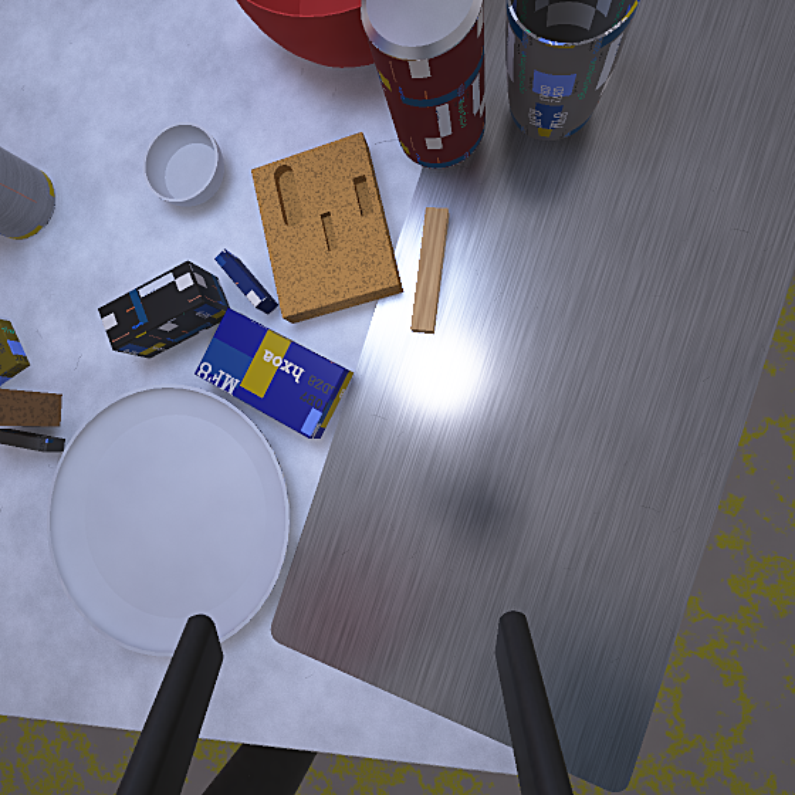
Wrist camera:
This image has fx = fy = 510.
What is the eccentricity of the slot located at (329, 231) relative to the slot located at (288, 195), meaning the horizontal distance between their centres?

45 millimetres.

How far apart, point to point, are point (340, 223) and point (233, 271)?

89 millimetres.

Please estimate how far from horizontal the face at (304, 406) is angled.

0°.

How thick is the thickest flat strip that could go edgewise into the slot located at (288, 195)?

16 millimetres.

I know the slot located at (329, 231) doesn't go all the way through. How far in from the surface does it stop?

6 millimetres.

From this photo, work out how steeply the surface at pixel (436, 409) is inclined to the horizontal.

0°.

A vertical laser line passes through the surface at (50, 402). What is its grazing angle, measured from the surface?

0°.

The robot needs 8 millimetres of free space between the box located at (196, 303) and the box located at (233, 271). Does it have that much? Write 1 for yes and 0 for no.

1

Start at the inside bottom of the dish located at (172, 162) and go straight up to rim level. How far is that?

18 millimetres.

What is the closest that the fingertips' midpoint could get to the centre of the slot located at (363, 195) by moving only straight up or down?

230 millimetres.

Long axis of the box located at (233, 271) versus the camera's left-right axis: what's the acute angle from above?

49°.

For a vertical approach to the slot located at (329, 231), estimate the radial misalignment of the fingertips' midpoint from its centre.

214 millimetres.

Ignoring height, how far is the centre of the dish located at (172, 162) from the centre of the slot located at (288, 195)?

95 millimetres.

